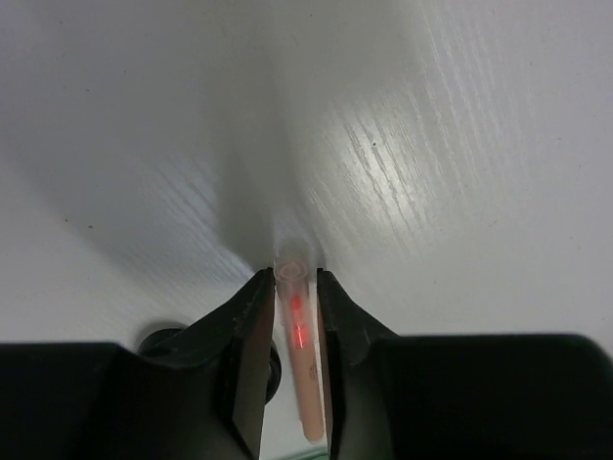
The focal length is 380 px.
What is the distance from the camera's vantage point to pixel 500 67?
11.4cm

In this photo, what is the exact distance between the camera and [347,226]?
140mm

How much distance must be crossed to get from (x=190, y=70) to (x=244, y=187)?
0.128 feet

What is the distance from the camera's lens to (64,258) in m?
0.137

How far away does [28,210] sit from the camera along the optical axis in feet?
0.413

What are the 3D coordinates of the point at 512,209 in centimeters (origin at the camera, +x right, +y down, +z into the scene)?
(7.8, -0.8, 14.3)

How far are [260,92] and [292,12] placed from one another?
0.90 inches

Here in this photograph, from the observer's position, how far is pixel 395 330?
0.173 metres

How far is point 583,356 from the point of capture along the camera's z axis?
3.2 cm

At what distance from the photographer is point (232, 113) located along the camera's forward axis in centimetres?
11.5

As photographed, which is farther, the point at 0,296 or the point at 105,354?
the point at 0,296

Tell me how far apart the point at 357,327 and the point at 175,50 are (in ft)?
0.285

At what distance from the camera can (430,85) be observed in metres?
0.115

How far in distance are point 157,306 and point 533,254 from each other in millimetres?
155

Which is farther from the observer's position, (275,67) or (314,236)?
(314,236)

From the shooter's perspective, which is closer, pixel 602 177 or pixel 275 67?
pixel 275 67

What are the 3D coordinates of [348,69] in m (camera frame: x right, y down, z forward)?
(0.012, -0.046, 0.111)

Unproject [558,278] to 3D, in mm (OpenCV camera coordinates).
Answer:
(111, 21, 165)

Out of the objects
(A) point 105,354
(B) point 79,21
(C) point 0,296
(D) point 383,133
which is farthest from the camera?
(C) point 0,296

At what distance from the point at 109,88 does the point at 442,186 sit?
11.0 centimetres

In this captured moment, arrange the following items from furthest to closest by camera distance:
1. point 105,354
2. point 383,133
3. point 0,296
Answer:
point 0,296, point 383,133, point 105,354

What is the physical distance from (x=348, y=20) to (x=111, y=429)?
0.106 metres

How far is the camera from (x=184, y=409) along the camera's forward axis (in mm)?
54
